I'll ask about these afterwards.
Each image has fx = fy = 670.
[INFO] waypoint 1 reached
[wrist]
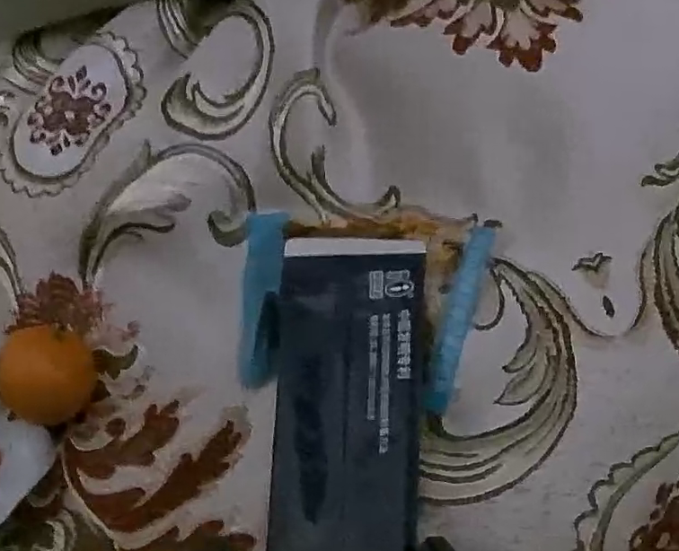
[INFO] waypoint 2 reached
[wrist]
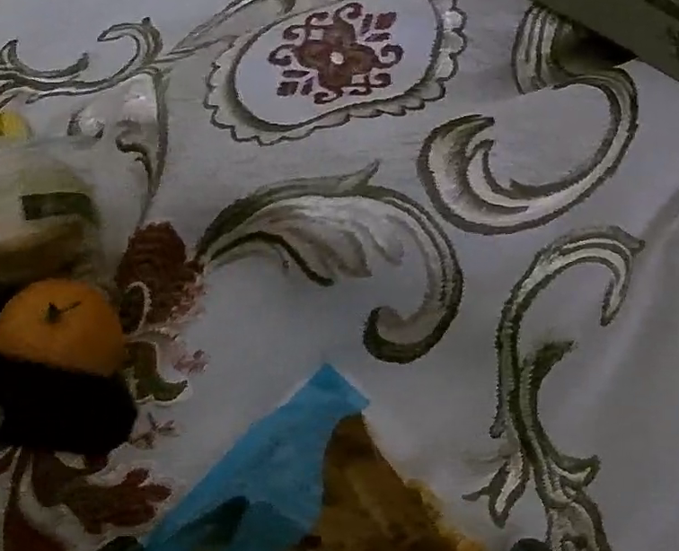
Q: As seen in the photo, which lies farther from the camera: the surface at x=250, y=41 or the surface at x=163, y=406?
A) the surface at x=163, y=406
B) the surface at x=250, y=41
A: B)
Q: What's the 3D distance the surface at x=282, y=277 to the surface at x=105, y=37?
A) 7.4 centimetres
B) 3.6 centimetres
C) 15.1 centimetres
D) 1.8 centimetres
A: C)
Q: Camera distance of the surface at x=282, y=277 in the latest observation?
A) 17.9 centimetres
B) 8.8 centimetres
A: A)
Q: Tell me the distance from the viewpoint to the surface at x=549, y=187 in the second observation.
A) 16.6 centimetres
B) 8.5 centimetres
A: A)
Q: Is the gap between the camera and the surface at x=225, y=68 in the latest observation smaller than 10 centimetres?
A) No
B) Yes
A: A)
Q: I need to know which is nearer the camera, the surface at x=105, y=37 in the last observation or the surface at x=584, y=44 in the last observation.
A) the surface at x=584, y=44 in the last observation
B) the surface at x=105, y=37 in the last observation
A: A)
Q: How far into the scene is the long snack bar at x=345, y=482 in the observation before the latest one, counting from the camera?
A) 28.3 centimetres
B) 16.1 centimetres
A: B)
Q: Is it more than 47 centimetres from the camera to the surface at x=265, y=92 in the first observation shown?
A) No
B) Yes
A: A)
